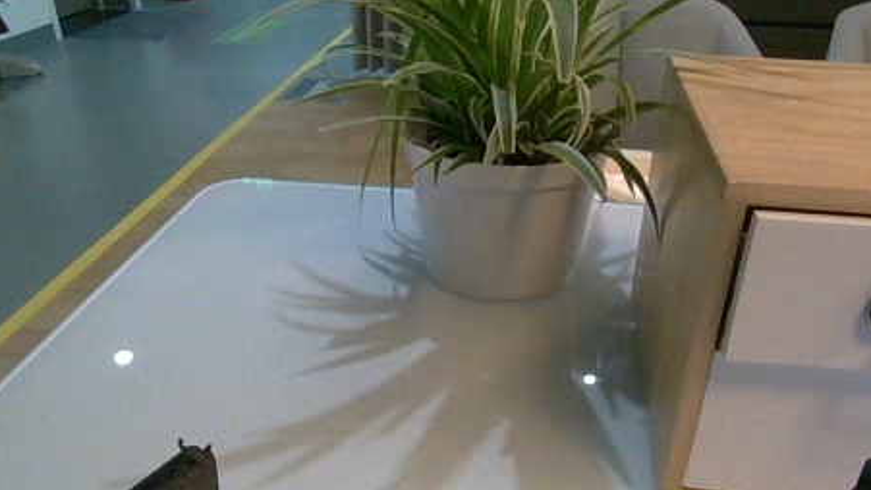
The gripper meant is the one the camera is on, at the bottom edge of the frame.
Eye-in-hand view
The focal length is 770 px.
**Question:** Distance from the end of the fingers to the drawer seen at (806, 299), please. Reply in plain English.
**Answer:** 30.3 cm in a straight line.

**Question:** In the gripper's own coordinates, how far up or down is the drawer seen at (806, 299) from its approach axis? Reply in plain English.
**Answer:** Shift 10.4 cm down.

